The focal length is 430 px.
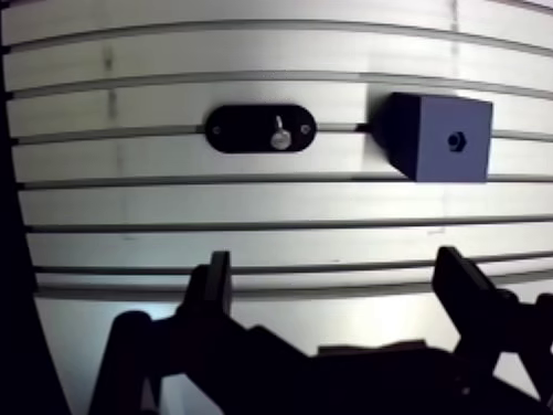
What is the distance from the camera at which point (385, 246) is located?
44.8 centimetres

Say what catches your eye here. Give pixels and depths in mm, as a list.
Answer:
- slotted aluminium table [235, 204]: 423 mm
- blue block [425, 155]: 346 mm
- black oval holder [234, 126]: 388 mm

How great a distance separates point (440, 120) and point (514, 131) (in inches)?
6.16

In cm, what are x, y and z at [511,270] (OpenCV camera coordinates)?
(29.8, 7.9, 47.3)

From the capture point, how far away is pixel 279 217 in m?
0.430

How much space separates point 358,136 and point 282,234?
0.126 metres

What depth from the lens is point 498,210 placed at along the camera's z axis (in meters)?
0.445

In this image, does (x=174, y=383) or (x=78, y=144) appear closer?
(x=78, y=144)

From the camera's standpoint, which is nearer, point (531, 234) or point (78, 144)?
point (78, 144)

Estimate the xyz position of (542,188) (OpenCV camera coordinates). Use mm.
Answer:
(323, -24, 441)

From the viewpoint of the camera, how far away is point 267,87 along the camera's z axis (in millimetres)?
390

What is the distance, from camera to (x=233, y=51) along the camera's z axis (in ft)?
1.234

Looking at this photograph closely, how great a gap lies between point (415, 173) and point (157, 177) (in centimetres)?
24.8

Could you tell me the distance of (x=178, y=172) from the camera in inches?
16.08

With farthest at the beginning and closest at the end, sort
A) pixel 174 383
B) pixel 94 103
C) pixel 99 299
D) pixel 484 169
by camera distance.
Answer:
pixel 174 383 > pixel 99 299 > pixel 94 103 > pixel 484 169

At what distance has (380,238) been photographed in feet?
1.460

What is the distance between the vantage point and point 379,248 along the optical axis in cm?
44.9

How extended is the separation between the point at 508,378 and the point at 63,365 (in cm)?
61.4
